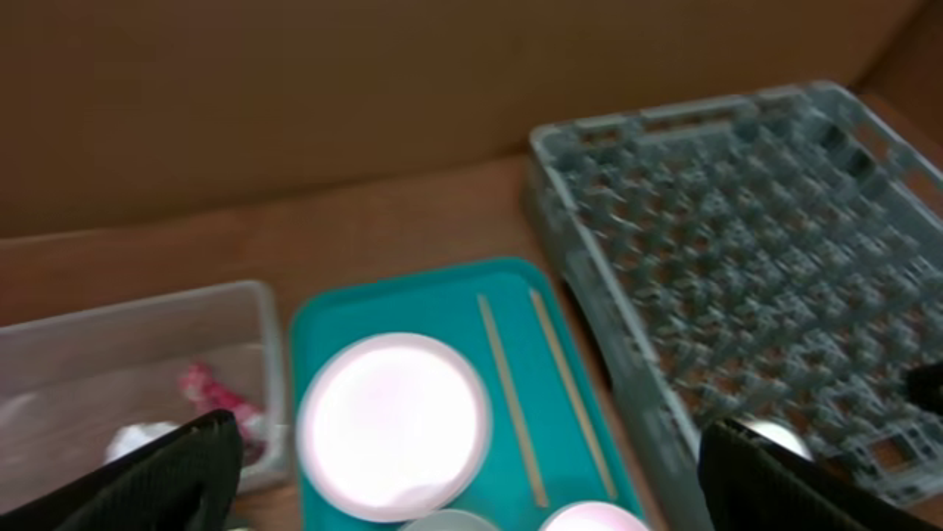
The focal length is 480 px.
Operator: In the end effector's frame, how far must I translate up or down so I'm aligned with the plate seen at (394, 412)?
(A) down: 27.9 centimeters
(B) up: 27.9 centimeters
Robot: A
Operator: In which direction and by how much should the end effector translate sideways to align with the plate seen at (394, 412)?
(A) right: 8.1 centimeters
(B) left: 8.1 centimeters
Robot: B
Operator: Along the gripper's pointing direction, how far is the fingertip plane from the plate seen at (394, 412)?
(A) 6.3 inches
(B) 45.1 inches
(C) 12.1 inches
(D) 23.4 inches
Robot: C
